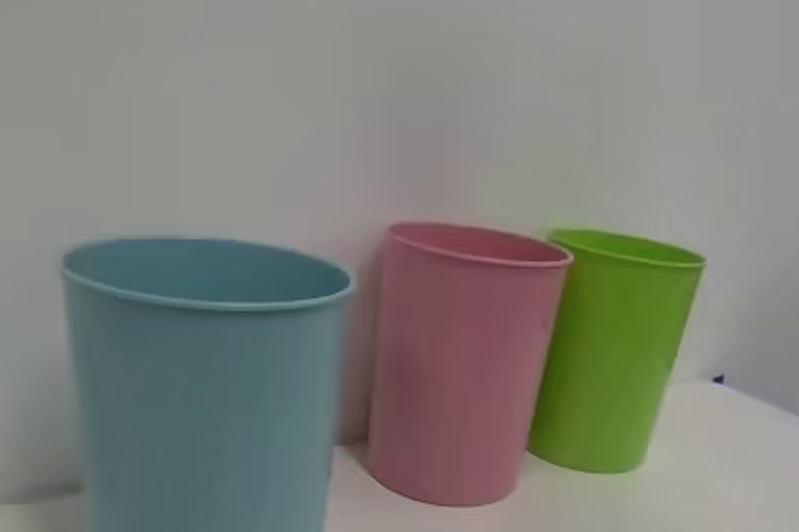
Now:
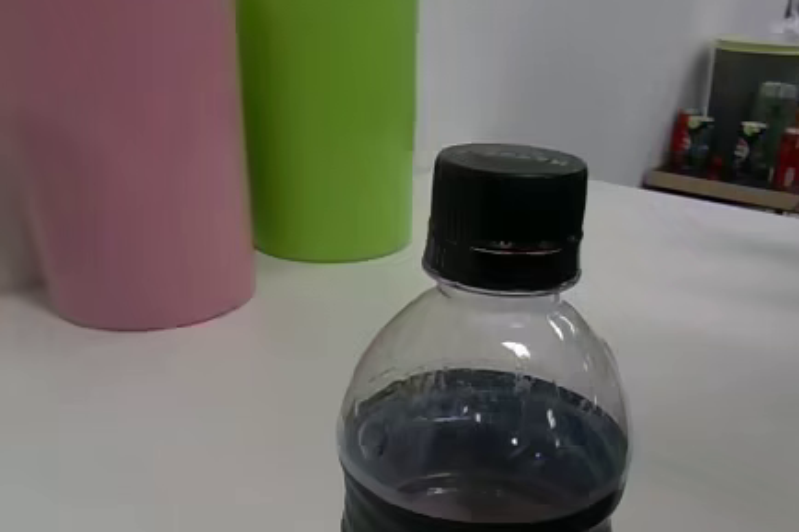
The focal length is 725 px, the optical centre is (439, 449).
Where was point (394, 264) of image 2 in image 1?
[631, 480]
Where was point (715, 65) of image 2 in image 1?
out of view
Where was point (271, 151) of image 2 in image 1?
[554, 378]
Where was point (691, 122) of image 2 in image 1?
out of view
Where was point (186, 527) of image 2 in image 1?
out of view
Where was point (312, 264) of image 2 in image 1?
[562, 466]
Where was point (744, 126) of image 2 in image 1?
out of view
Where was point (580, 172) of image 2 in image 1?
out of view
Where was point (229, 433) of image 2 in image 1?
out of view
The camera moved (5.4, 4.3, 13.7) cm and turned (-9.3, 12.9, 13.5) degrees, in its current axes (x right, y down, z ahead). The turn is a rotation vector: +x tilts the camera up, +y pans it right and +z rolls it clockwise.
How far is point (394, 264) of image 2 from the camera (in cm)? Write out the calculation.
Same point in image 1: (631, 480)
Lens distortion: small
Without the rotation = (631, 480) rotated by (9.3, -12.9, -13.5) degrees = (454, 338)
Parallax in y = 338 - 264 = 74 px
Pixels from centre = 338 - 449 = -111 px
Depth = (focal length × move down - pixels from centre × move ahead) / parallax = (725 × 4.3 - (-111) × 13.7) / 74 = (3117.5 - (-1520.7)) / 74 = 4638.2 / 74 = 62.7 cm
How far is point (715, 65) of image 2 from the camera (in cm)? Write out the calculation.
Same point in image 1: out of view, so can't triangulate
Estimated depth ≈ 154.9 cm
